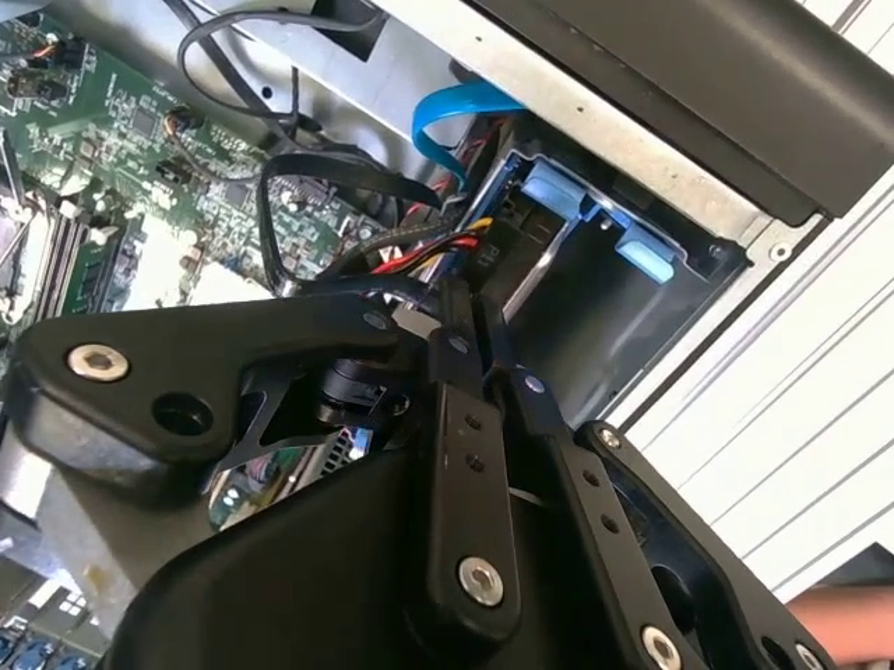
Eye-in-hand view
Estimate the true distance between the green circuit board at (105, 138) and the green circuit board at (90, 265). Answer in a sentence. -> The 3D distance between the green circuit board at (105, 138) and the green circuit board at (90, 265) comes to 7.2 centimeters.
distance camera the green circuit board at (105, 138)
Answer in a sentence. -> Along the camera's viewing axis, the green circuit board at (105, 138) is 30.3 centimeters out.
